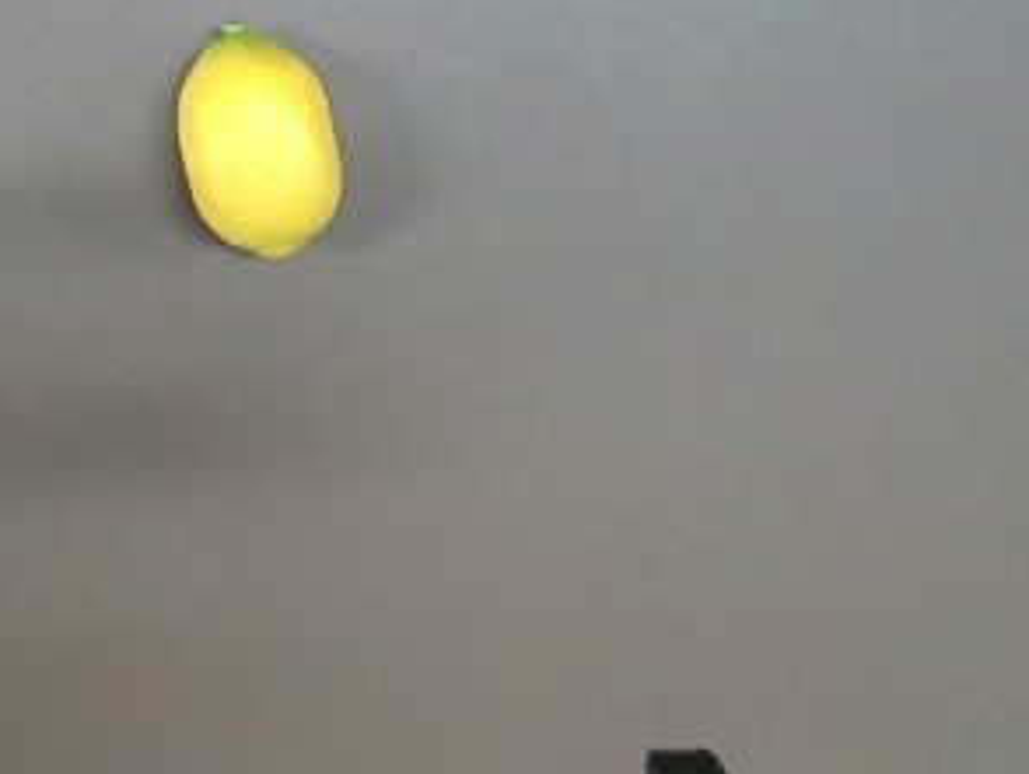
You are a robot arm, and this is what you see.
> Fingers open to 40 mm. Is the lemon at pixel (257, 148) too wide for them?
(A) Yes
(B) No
A
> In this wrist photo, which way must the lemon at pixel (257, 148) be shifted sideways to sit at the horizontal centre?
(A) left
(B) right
B
